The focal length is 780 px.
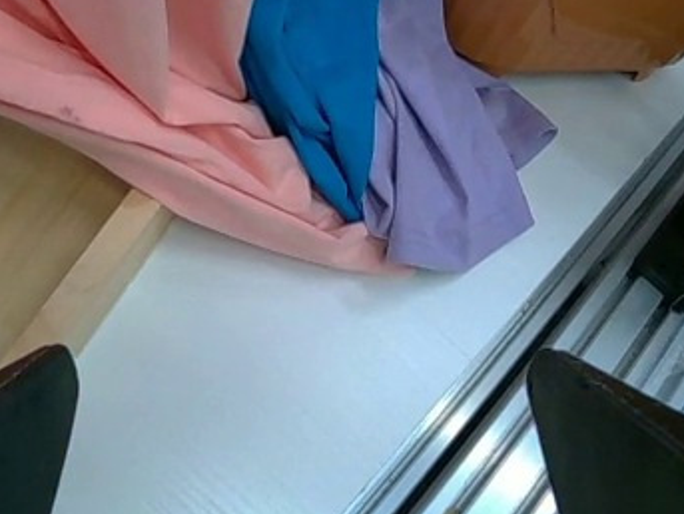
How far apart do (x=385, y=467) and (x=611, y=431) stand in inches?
12.71

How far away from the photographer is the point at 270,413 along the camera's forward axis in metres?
0.418

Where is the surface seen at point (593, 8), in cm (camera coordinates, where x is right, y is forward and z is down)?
(16.0, 50.3, -15.9)

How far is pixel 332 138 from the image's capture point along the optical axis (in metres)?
0.430

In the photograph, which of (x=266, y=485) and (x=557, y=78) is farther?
(x=557, y=78)

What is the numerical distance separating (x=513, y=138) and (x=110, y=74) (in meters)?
0.300

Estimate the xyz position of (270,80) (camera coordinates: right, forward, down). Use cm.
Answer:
(-3.6, 39.1, -8.9)

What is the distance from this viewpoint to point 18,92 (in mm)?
329

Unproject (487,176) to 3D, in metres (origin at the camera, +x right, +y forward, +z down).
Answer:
(0.092, 0.499, -0.051)

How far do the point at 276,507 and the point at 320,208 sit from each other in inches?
6.38

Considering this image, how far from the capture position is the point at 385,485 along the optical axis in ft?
1.376

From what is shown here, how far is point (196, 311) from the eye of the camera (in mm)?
432

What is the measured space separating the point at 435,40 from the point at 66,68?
244 millimetres

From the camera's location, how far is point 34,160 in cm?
43.9

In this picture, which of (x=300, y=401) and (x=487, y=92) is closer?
(x=300, y=401)

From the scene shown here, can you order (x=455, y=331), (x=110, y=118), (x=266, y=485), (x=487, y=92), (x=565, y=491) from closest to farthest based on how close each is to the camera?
1. (x=565, y=491)
2. (x=110, y=118)
3. (x=266, y=485)
4. (x=455, y=331)
5. (x=487, y=92)

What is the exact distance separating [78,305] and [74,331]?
14mm

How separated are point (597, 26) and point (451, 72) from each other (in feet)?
0.362

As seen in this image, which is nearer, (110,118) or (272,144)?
(110,118)

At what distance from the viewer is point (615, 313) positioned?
51.6cm

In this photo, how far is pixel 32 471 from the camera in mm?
124

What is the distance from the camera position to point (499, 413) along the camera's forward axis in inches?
18.05

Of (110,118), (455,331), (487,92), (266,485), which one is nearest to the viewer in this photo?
(110,118)
